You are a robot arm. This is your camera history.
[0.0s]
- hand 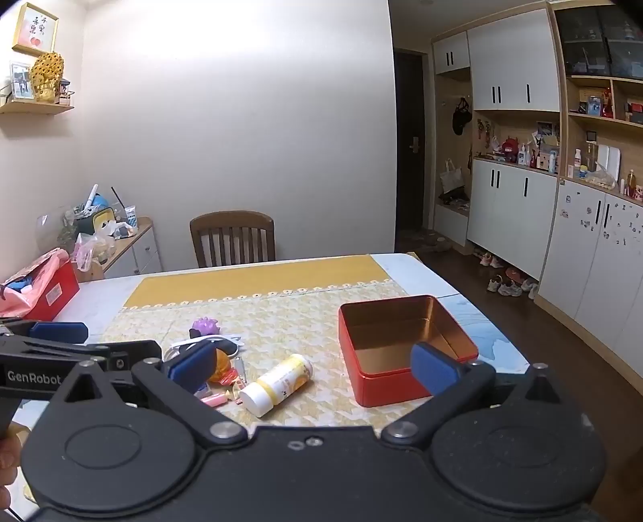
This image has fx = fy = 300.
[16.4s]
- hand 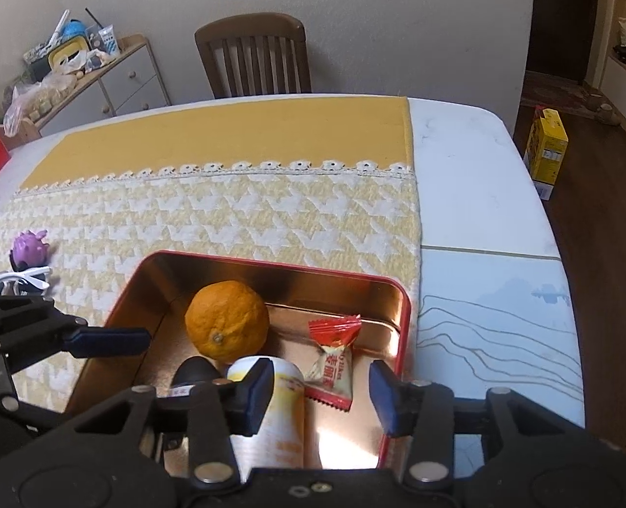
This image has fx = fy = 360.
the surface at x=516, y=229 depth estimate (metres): 0.29
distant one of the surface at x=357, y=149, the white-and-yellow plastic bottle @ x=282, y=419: surface at x=357, y=149
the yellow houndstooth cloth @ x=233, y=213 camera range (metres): 0.35
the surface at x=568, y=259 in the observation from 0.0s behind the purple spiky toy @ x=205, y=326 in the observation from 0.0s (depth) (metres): 0.98
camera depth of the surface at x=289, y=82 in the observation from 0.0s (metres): 1.22
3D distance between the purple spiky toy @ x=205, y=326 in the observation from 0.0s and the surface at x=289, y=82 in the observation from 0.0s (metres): 1.24
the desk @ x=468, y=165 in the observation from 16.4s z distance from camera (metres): 0.36
